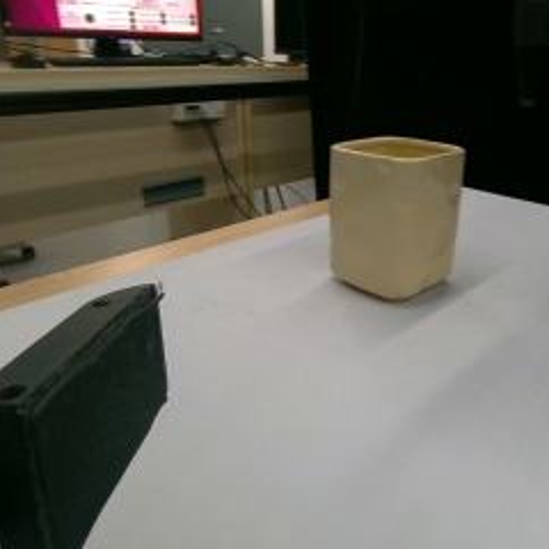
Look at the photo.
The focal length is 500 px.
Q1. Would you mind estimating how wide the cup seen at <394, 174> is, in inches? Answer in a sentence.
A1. The cup seen at <394, 174> is roughly 3.7 inches across.

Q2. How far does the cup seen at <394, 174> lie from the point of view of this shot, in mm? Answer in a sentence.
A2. The z-distance from the camera to the cup seen at <394, 174> is 333 millimeters.

